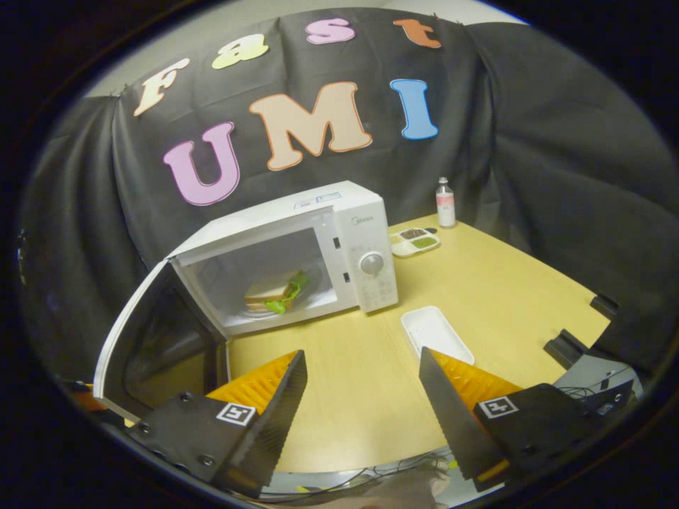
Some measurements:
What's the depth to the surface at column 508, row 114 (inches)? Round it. 22 inches
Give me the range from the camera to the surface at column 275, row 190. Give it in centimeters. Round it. 72 centimeters
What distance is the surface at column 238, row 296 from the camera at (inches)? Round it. 21 inches
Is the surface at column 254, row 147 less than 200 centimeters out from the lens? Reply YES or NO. YES
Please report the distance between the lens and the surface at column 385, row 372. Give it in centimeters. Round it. 31 centimeters
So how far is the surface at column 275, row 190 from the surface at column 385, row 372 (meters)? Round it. 0.68 meters
